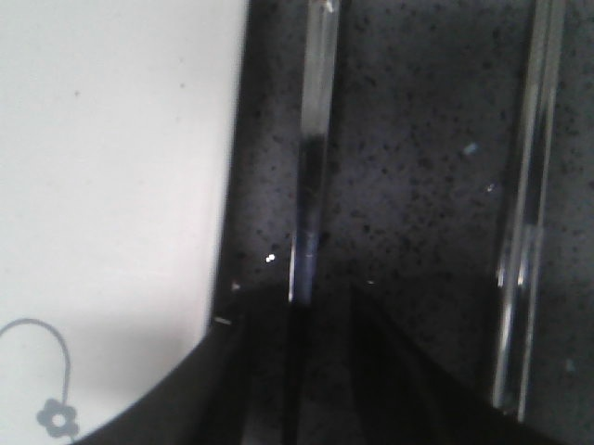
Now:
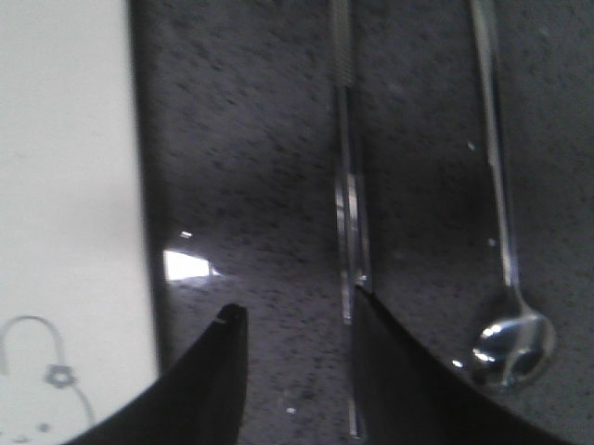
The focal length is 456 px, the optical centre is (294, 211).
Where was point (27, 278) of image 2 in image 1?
[43, 264]
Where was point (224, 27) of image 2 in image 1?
out of view
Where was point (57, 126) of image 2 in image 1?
[140, 67]
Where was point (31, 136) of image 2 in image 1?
[102, 73]
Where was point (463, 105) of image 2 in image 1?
out of view
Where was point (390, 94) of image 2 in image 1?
out of view
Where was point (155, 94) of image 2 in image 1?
[280, 52]
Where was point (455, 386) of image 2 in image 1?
on the gripper
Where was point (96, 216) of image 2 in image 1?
[158, 200]
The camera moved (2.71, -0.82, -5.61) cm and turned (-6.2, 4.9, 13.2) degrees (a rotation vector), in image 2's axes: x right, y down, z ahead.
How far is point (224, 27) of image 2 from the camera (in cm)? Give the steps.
Match in image 1: out of view, so can't triangulate
Estimated depth ≈ 17.1 cm
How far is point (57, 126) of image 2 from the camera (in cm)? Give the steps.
Match in image 1: (140, 67)
Lens distortion: small
With the camera's turn undone = (140, 67) rotated by (6.2, -4.9, -13.2) degrees = (51, 52)
Parallax in y = 52 − 126 = -74 px
Pixels from centre = 52 − 211 = -159 px
Depth = (focal length × move down − pixels from centre × move ahead) / parallax = (456 × (-0.82) − (-159) × (-5.61)) / (-74) = (-373.92 − 891.99) / (-74) = -1265.91 / (-74) = 17.1 cm
